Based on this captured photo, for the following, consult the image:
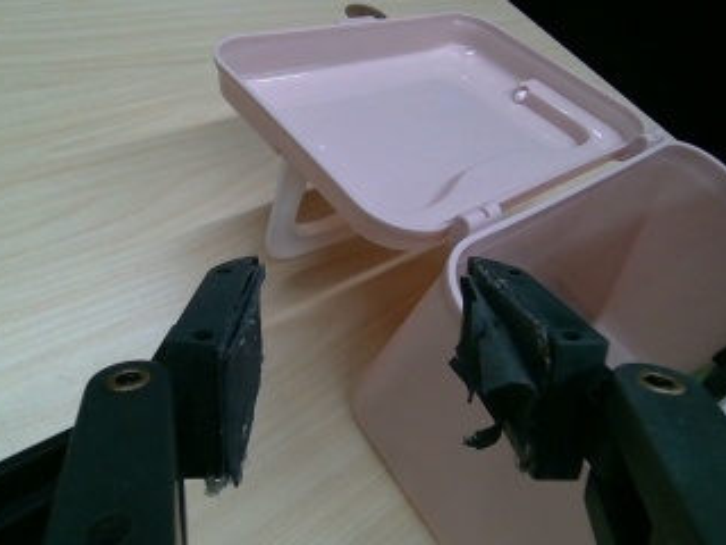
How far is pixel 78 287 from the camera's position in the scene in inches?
9.89

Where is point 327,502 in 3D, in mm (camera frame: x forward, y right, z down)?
(236, -17, 111)

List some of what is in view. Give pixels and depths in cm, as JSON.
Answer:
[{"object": "woodgrain worktop", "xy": [12, 171], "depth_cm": 27.5}]

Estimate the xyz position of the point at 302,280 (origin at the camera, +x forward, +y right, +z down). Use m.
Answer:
(0.304, -0.038, 0.005)

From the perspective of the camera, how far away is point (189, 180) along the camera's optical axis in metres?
0.32

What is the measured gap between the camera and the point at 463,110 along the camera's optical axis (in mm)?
308

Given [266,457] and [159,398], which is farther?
[266,457]

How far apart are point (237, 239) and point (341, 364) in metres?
0.10

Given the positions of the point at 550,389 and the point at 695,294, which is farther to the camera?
the point at 695,294

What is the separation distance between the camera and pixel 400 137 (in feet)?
0.88

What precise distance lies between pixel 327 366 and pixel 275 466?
0.06 m

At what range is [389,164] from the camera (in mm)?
249

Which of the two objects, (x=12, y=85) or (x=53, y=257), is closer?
(x=53, y=257)

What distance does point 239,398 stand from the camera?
0.08m

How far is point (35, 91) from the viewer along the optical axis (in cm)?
31.5

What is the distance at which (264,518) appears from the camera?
22.2 centimetres

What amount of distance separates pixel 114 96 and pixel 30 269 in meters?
0.15

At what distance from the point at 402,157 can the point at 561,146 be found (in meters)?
0.11
